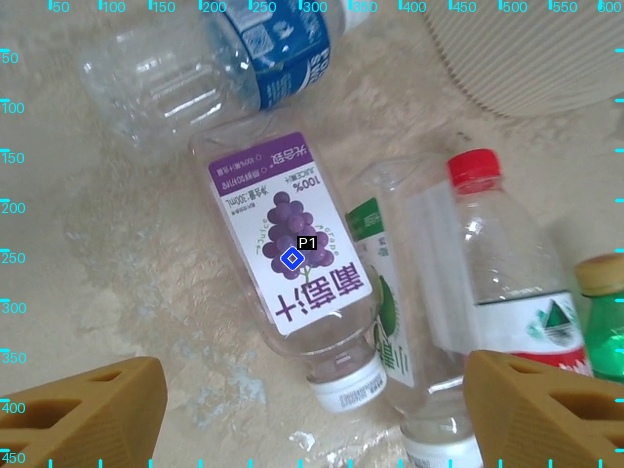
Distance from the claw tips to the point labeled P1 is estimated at ten centimetres.
